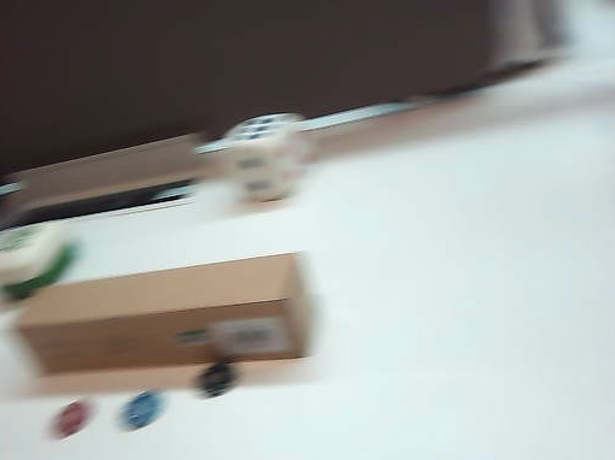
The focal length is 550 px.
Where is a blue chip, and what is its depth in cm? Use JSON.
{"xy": [144, 411], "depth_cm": 48.3}
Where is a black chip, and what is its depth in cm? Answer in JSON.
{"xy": [216, 379], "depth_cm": 48.3}
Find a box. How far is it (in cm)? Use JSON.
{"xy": [165, 311], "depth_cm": 47.3}
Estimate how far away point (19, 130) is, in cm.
93.1
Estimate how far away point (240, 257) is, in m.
0.62
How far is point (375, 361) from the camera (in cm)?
44.1
